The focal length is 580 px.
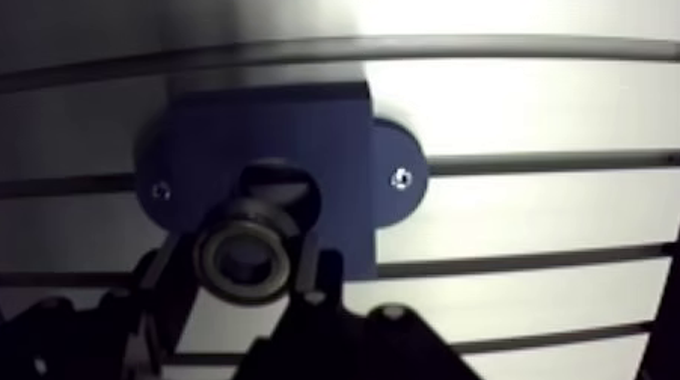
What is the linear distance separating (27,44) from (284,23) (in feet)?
0.353

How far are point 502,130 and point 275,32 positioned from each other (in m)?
0.098

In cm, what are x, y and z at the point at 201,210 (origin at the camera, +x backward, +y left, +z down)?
(-21.4, 5.2, 0.8)

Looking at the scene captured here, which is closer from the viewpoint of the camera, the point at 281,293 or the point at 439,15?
the point at 281,293

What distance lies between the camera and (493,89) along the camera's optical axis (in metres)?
0.221

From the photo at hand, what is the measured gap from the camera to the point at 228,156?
20.5cm

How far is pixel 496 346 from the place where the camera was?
282mm

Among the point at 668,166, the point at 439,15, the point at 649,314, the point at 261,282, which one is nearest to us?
the point at 261,282

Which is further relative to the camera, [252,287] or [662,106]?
[662,106]

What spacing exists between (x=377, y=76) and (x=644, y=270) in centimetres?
16.7

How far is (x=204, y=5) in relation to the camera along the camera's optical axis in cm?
20.4

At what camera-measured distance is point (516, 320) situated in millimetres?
270

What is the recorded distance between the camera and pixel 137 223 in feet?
0.802

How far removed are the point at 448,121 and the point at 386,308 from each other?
118mm

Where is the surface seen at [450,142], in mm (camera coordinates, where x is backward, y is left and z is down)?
(-230, -44, -19)

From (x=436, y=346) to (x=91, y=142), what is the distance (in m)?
0.176

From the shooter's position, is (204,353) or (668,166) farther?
(204,353)

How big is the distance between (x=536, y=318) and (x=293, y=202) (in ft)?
0.463

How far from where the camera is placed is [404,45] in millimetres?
218

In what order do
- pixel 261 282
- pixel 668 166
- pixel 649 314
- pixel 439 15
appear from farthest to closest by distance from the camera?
pixel 649 314 → pixel 668 166 → pixel 439 15 → pixel 261 282

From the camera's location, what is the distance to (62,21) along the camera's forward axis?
0.670ft

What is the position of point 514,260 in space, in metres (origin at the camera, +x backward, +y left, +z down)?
(-0.261, -0.082, 0.033)

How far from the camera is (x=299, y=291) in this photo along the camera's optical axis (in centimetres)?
13.9
